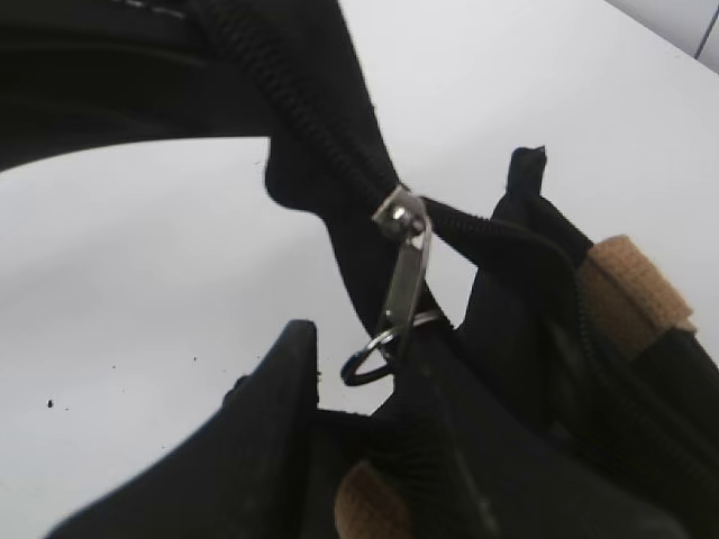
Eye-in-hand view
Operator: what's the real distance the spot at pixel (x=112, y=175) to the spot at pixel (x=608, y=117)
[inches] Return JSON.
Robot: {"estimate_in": 14.4}
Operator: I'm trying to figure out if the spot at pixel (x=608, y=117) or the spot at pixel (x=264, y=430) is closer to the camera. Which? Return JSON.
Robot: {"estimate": "spot at pixel (x=264, y=430)"}
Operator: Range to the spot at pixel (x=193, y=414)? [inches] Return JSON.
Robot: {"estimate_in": 12.8}
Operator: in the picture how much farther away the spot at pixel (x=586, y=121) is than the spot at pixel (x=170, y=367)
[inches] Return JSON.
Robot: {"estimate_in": 2.1}
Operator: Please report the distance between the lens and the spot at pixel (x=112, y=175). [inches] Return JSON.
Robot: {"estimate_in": 16.6}
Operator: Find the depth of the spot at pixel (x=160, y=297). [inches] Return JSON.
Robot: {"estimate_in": 14.4}
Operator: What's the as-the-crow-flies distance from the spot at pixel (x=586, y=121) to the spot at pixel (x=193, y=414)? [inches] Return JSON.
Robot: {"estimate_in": 12.8}
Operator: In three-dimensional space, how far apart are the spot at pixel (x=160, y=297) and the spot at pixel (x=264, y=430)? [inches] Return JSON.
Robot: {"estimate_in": 12.3}
